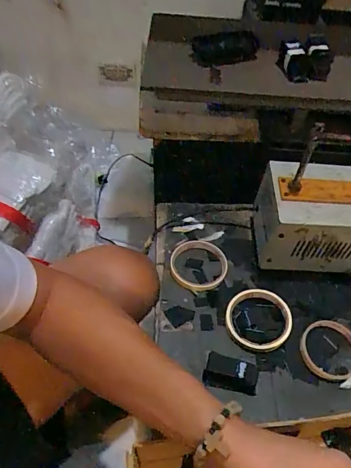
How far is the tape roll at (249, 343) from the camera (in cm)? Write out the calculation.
Edges: (224, 320), (292, 320)
True span ≈ 9.3 cm
Span in the image = 292 - 224 = 68 px
Focal length ≈ 390 px
Depth = focal length * true span / span in the image = 390 * 9.3 / 68 = 53.3 cm
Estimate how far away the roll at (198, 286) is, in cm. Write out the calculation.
Edges: (169, 265), (227, 265)
True span ≈ 8.8 cm
Span in the image = 227 - 169 = 58 px
Depth = focal length * true span / span in the image = 390 * 8.8 / 58 = 59.2 cm
